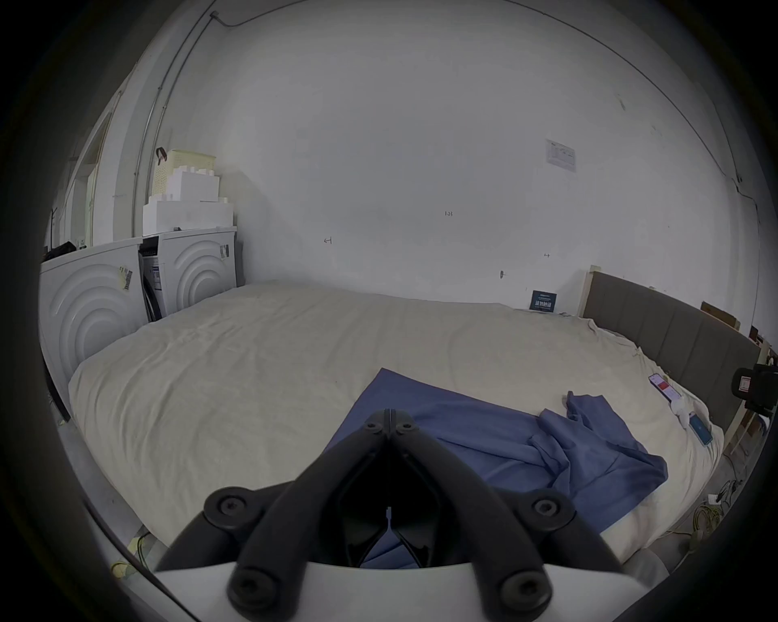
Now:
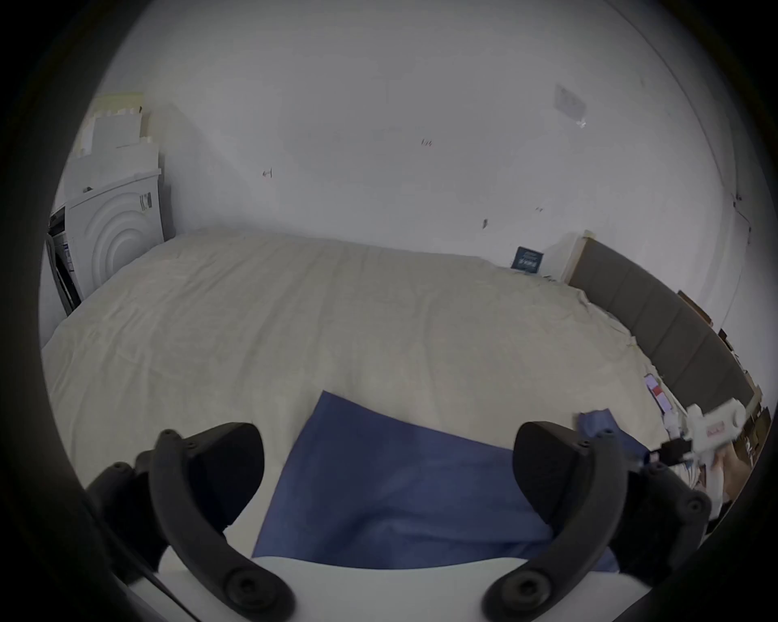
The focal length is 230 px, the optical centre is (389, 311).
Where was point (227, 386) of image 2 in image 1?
[318, 366]
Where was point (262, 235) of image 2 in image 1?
[325, 289]
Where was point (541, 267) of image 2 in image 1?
[556, 305]
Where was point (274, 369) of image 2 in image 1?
[349, 359]
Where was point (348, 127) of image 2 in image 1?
[388, 206]
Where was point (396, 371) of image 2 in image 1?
[428, 364]
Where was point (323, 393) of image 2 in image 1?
[382, 368]
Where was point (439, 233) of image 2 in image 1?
[464, 286]
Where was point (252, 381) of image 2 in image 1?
[335, 364]
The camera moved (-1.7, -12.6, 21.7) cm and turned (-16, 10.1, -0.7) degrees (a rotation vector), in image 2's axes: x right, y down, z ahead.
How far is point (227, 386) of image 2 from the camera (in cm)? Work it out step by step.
Same point in image 1: (318, 366)
Lens distortion: too large to triangulate
Depth ~ 27.0 cm
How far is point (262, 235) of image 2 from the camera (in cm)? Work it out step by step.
Same point in image 1: (325, 289)
Lens distortion: too large to triangulate
Depth ~ 81.8 cm
